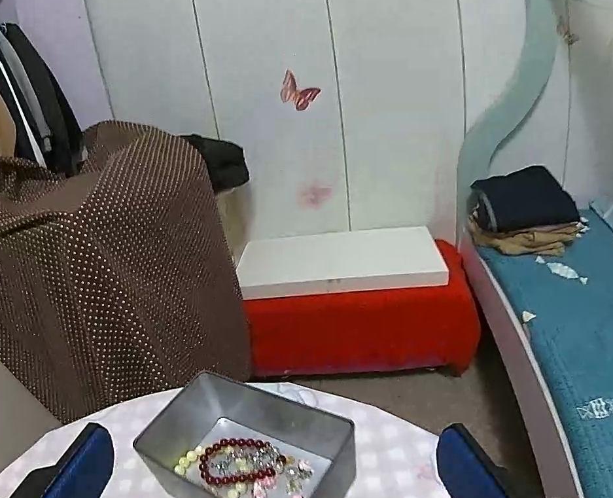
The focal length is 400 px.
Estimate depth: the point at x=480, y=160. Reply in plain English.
The depth is 1.214 m.
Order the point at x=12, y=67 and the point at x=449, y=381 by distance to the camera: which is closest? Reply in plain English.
That's the point at x=12, y=67.
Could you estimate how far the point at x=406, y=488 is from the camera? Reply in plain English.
About 0.267 m.
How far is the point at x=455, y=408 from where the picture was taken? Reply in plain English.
It's 1.118 m away.
